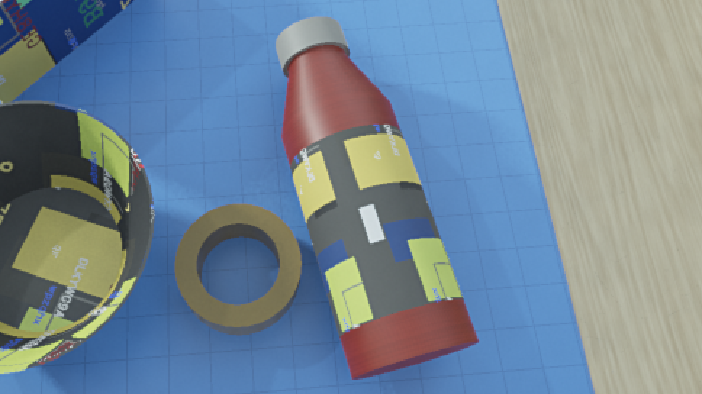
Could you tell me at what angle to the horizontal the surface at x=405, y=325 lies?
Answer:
11 deg
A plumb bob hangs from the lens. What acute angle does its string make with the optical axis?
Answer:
21 deg
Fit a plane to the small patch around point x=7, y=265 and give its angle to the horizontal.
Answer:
0 deg
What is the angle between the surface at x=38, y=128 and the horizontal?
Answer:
66 deg
